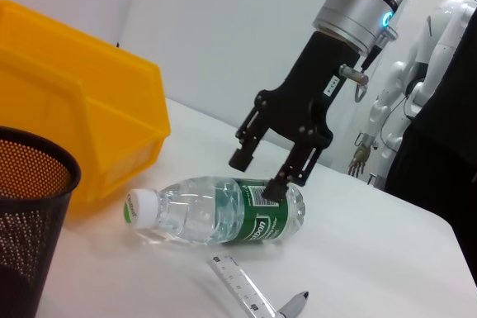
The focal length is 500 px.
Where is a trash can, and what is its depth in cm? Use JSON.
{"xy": [39, 173], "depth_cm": 30.9}
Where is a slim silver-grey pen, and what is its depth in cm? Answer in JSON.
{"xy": [292, 306], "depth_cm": 40.7}
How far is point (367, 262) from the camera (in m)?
0.55
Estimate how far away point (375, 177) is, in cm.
209.1
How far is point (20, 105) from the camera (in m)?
0.40
